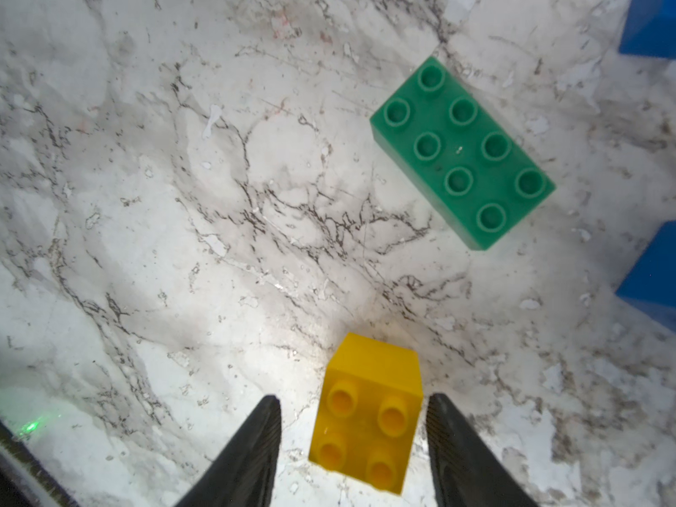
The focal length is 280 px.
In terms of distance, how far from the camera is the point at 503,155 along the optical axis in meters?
0.10

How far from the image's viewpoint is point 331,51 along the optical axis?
5.12 inches

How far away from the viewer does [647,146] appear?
105 mm

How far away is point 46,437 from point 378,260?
0.21 meters

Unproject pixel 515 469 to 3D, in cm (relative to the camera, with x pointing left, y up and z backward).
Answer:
(-7.4, -8.3, -11.6)

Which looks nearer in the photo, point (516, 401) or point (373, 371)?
point (373, 371)

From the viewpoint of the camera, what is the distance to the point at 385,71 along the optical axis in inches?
4.93

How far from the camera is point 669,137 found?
0.10 m

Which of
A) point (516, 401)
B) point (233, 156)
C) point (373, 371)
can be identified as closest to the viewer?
point (373, 371)

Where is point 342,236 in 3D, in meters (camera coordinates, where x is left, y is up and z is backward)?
(-0.003, 0.007, -0.130)

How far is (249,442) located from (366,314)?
67 mm

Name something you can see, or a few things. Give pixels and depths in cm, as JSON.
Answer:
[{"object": "green brick", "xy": [462, 154], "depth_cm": 10.1}, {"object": "yellow brick", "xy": [368, 421], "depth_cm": 8.8}]

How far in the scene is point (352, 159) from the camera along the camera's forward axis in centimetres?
12.9

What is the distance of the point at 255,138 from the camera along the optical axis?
13.8cm

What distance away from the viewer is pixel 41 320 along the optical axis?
0.17 metres

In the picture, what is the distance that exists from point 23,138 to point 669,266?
31.0 centimetres

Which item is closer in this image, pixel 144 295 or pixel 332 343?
pixel 332 343

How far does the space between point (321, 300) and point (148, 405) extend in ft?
0.36
